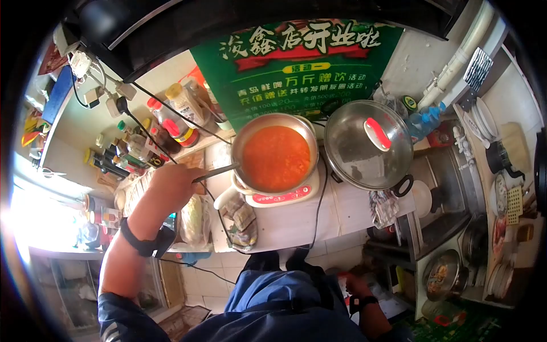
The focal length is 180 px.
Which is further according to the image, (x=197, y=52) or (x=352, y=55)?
(x=352, y=55)

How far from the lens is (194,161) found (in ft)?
2.375

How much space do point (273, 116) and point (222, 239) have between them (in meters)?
0.519

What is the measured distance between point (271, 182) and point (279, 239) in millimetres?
219

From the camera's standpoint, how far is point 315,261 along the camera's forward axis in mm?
1268

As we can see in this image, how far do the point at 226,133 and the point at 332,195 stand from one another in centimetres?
51.4

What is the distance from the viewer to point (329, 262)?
1.288m

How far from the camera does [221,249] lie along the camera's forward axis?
62.7 cm

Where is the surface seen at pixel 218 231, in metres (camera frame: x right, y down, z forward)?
(-0.254, 0.235, 0.651)

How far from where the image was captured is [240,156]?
0.614 meters

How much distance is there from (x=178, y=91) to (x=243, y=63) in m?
0.252

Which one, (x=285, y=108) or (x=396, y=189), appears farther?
(x=285, y=108)

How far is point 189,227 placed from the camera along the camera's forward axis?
568 millimetres

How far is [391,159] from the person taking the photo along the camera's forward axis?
0.573 metres

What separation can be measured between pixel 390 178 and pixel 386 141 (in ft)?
0.598

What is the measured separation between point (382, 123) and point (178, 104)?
771mm

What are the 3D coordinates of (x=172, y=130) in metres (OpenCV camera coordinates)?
(-0.429, -0.168, 0.579)

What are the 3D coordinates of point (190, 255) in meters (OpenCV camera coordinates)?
(-0.659, 0.601, 1.042)

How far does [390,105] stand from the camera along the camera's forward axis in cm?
56.7

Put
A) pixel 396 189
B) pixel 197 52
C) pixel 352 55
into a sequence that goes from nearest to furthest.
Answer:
1. pixel 197 52
2. pixel 352 55
3. pixel 396 189

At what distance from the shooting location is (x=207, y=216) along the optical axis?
0.624m

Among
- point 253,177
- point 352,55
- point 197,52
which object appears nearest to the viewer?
point 197,52
